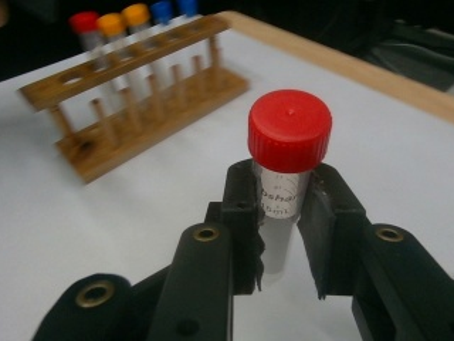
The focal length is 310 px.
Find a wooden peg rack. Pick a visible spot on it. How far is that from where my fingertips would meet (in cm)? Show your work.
Where the fingertips would meet: at (273, 188), depth ≈ 11.2 cm
Wooden peg rack: at (98, 147), depth ≈ 33.1 cm
Forward = object depth - fingertip depth = 33.1 - 11.2 = 21.9 cm
Right of the fingertips ≈ -17.1 cm
Down from the fingertips ≈ -3.1 cm
Straight-line distance = √(forward² + right² + down²) = √(21.9² + (-17.1)² + (-3.1)²) = 28.0 cm
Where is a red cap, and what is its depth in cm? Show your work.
Location: (290, 115)
Edges: (290, 90), (290, 172)
Span in the image = 172 - 90 = 82 px
Real span ≈ 2.0 cm
Depth = focal length · real span / span in the image = 310 · 2.0 / 82 = 7.6 cm
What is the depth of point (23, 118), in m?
0.389
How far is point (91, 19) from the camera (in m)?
0.276
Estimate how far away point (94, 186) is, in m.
0.313
